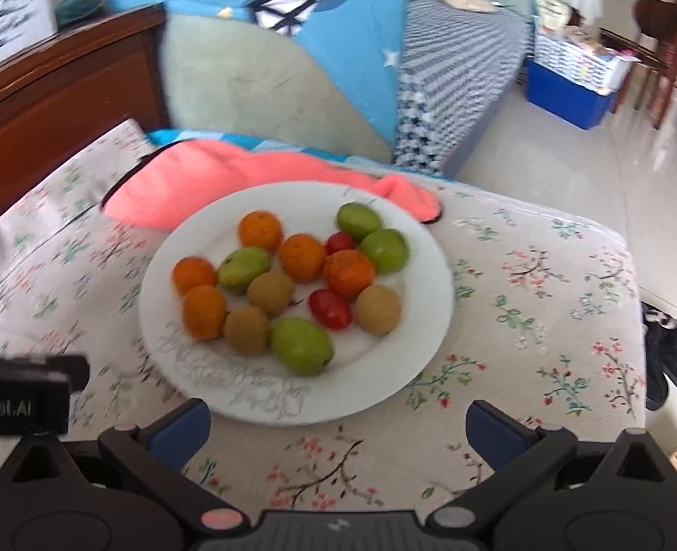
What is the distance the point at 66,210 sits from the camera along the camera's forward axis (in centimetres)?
33.7

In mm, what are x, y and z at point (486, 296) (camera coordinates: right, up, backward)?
(105, -13, -268)

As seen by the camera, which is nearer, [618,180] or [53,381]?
[53,381]

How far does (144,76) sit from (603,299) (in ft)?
1.865

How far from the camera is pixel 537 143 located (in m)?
1.218

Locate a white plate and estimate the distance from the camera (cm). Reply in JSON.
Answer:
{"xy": [428, 293], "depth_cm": 24.9}

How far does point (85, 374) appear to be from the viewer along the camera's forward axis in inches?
6.10

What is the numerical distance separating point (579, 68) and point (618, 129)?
1.550 feet

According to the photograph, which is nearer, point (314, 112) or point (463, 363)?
point (463, 363)

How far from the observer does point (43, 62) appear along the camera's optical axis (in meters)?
0.274

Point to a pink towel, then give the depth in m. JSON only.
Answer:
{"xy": [216, 176], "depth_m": 0.329}

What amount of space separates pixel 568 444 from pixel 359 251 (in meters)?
0.202

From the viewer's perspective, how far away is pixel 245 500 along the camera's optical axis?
168 millimetres

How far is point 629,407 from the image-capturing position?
0.202 m

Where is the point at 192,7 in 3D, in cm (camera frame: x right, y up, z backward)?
(-17.1, 32.5, -36.9)

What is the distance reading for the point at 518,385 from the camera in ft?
0.712

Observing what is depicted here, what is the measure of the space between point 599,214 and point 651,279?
0.250 m

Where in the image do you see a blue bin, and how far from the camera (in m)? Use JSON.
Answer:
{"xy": [571, 92], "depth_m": 1.312}

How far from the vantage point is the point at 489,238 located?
1.031 feet

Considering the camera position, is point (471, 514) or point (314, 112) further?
point (314, 112)
